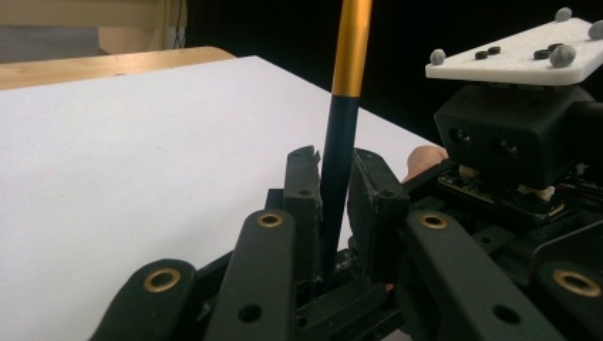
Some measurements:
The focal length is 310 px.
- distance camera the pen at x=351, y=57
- It's roughly 3.4 inches from the lens.
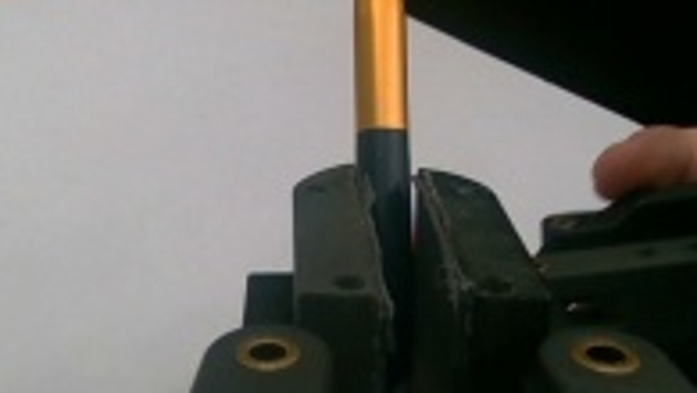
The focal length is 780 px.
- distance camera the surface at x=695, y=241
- It's roughly 6.8 inches from the lens.
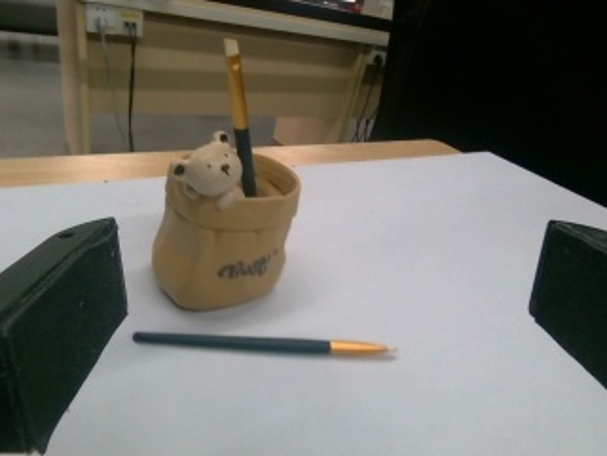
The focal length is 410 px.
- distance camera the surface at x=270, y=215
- It's roughly 9.0 inches from the lens.
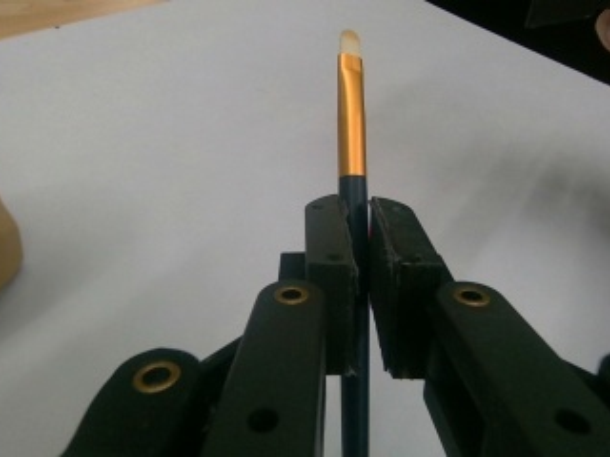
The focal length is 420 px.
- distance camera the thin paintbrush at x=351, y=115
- It's roughly 4.1 inches from the lens.
